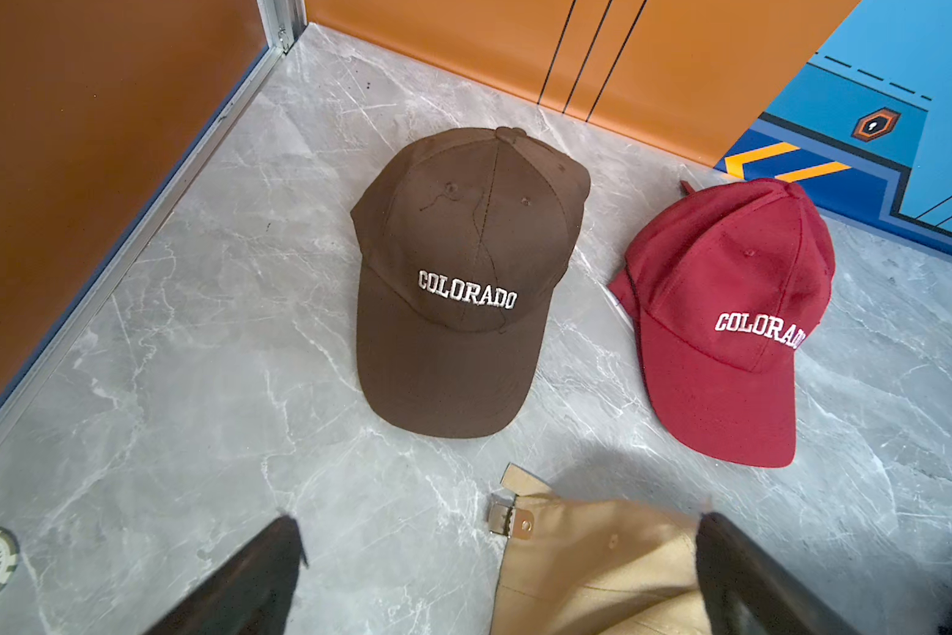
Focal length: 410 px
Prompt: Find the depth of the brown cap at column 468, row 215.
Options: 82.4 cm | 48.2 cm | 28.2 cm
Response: 28.2 cm

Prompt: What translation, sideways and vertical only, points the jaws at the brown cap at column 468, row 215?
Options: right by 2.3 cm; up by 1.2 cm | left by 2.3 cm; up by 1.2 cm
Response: left by 2.3 cm; up by 1.2 cm

